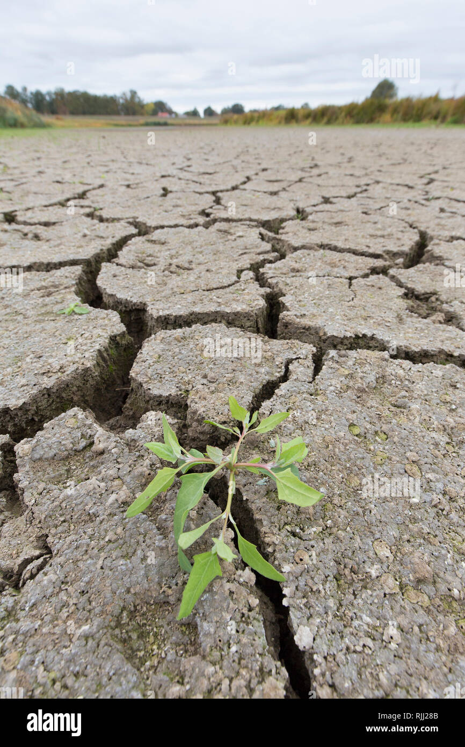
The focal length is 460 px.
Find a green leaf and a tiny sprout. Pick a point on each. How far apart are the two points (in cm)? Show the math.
Green leaf: at (189, 497), depth ≈ 27.8 cm
Tiny sprout: at (198, 486), depth ≈ 28.3 cm
Difference in the image plane ≈ 0.7 cm
Depth difference = 28.3 − 27.8 = 0.5 cm
Distance = √(difference in the image plane² + depth difference²) = √(0.7² + 0.5²) = 0.9 cm
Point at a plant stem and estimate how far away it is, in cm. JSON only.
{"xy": [229, 500], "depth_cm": 28.0}
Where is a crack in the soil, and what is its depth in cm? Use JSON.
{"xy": [270, 597], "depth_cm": 27.7}
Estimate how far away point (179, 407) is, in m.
0.412
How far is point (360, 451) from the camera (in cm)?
35.8
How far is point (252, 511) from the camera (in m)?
0.312
